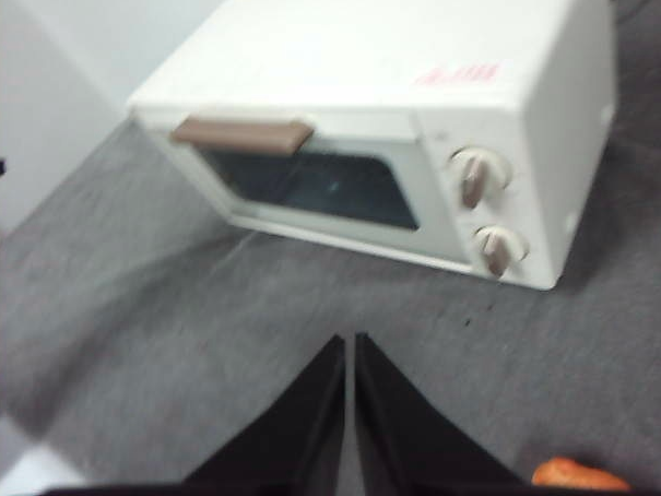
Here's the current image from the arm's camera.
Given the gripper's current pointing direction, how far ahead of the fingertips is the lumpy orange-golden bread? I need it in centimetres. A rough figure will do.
12

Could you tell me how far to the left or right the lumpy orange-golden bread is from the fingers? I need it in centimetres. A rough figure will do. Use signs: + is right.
12

